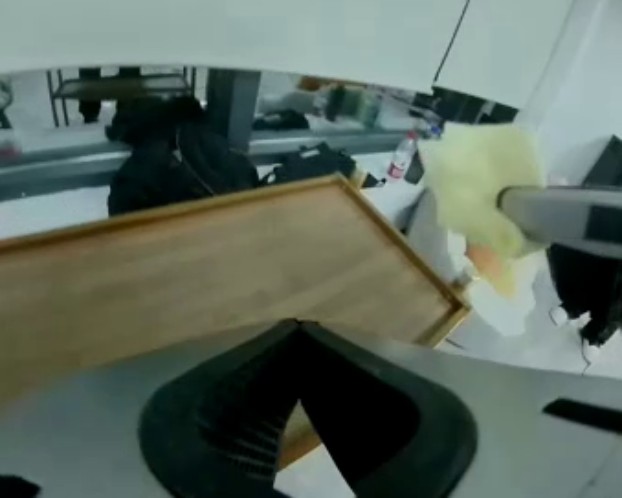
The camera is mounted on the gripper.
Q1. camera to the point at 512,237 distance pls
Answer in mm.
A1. approximately 154mm

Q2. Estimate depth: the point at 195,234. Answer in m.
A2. approximately 0.30m

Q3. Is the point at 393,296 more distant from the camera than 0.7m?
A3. no

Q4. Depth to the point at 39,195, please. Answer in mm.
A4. approximately 542mm

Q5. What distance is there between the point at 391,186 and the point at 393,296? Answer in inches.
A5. approximately 32in

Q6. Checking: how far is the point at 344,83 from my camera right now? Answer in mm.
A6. approximately 1328mm

